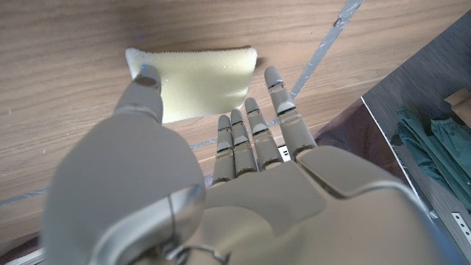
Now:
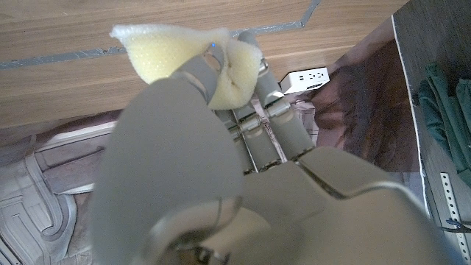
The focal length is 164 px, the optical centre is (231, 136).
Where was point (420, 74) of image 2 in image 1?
[394, 118]
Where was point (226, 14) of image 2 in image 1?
[196, 134]
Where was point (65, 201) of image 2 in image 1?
out of view
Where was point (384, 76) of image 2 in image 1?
[365, 139]
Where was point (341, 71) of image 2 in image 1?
[323, 137]
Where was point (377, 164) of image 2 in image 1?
hidden
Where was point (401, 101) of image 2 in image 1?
[390, 163]
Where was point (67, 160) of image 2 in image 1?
out of view
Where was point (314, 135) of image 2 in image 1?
hidden
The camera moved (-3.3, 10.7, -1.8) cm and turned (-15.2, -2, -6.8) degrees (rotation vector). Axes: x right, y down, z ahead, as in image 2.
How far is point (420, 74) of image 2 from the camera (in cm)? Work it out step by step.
Match in image 1: (394, 118)
Lens distortion: small, but non-square pixels can throw off triangulation
Depth by eye ≈ 116.3 cm
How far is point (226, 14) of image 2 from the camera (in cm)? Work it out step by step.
Match in image 1: (196, 134)
Lens distortion: small, but non-square pixels can throw off triangulation
Depth by eye ≈ 26.8 cm
